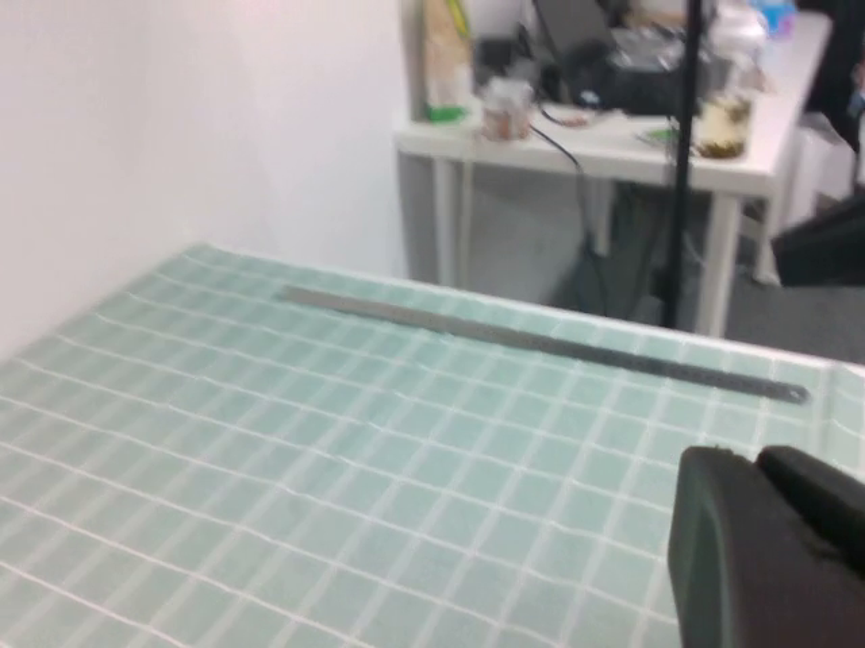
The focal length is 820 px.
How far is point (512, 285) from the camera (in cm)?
196.4
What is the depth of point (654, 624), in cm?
50.4
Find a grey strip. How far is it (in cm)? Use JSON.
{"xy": [449, 324], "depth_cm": 81.8}
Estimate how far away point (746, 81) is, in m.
1.227
